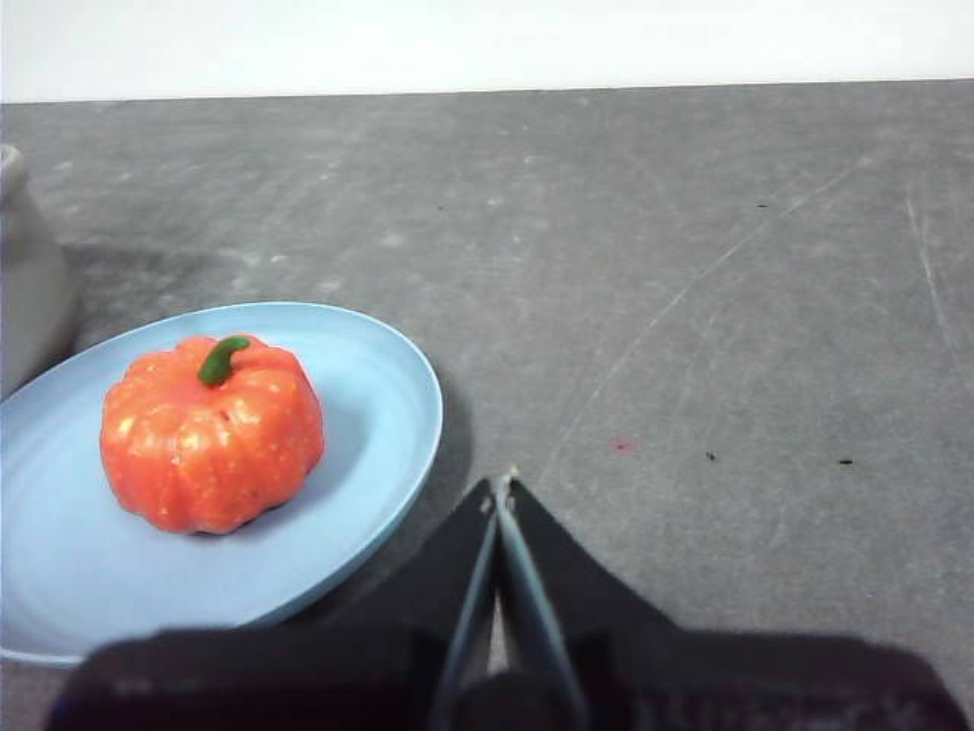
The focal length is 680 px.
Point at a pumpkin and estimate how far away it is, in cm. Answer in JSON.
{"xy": [212, 431], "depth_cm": 23.7}
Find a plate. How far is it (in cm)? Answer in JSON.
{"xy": [381, 410], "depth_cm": 31.8}
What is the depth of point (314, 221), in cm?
49.6
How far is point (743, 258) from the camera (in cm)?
41.6
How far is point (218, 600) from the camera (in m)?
0.244
